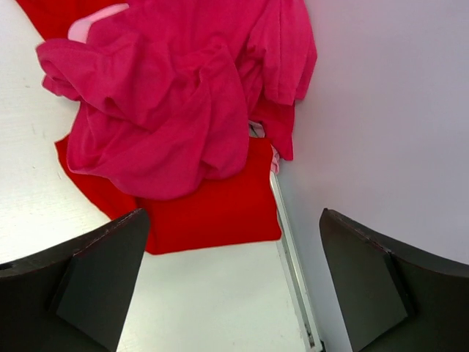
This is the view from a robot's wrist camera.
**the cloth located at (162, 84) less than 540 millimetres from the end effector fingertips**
Yes

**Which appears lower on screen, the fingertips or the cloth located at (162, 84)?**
The fingertips

